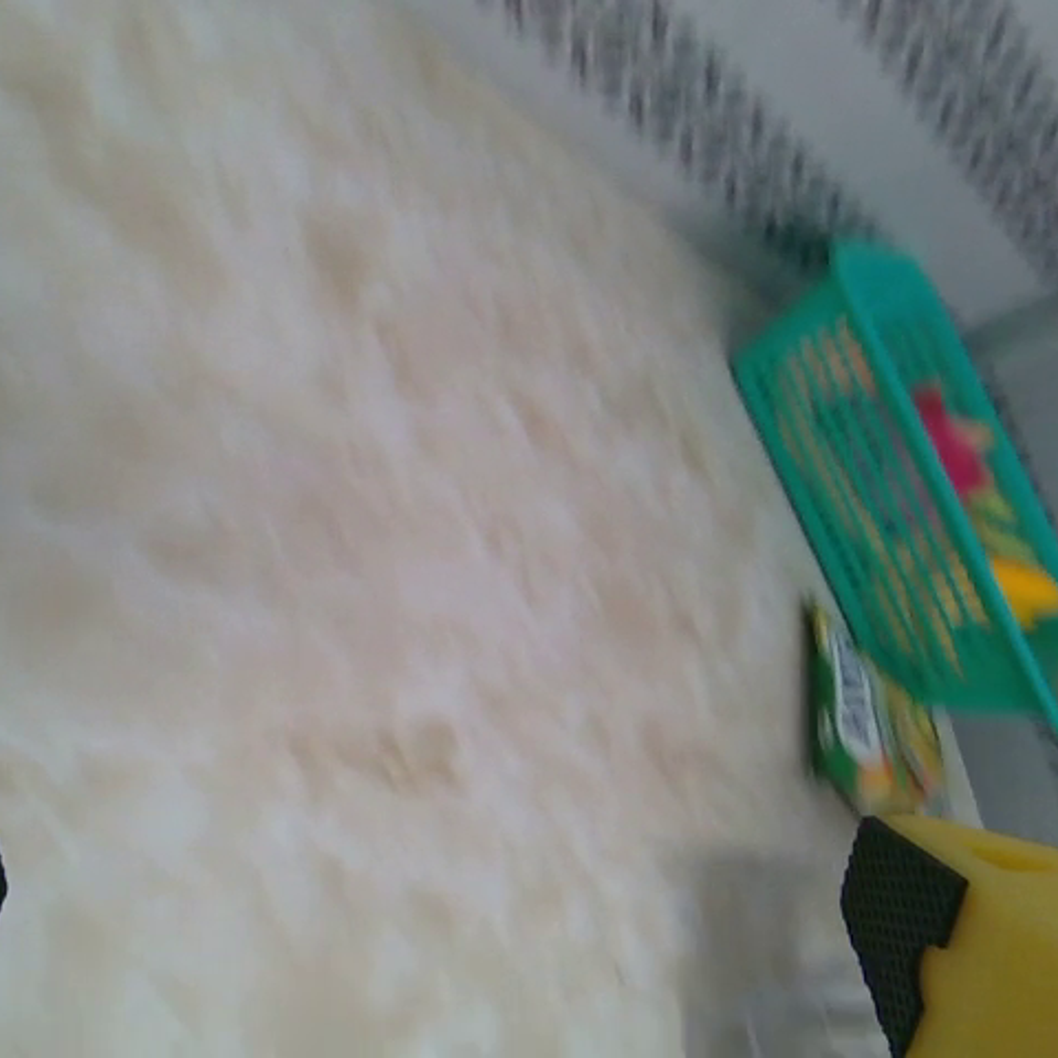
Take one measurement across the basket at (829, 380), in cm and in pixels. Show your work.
True span ≈ 30.5 cm
Opposite edges: (810, 291), (1017, 712)
Span in the image = √((1017 − 810)² + (712 − 291)²) = 469 px
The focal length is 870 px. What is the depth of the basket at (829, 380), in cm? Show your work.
Distance = focal length × true span / span in the image = 870 × 30.5 / 469 = 56.6 cm
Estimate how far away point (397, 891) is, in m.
0.289
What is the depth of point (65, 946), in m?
0.216
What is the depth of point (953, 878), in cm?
7.6
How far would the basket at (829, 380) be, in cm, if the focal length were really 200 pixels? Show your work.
Distance = focal length × true span / span in the image = 200 × 30.5 / 469 = 13.0 cm
